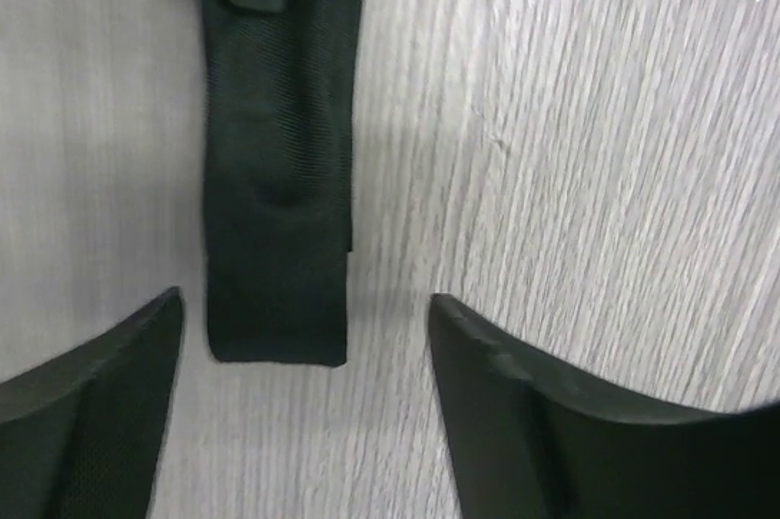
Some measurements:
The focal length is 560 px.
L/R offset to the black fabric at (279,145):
8 mm to the left.
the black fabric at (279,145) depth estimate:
147 mm.
